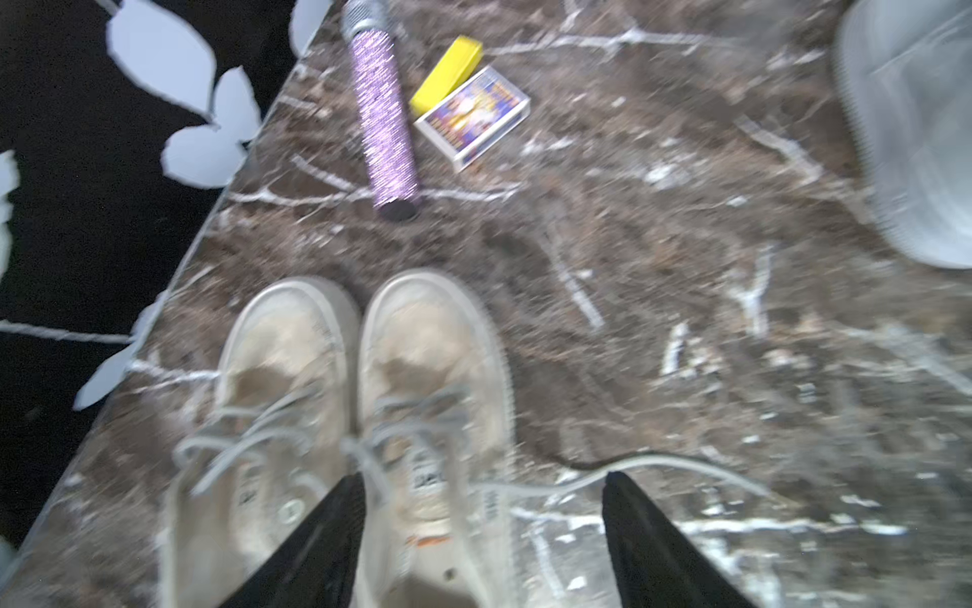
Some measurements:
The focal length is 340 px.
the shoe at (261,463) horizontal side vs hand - Left.
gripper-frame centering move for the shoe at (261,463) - 108 mm to the left and 59 mm down.
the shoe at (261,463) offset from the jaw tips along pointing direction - 54 mm.
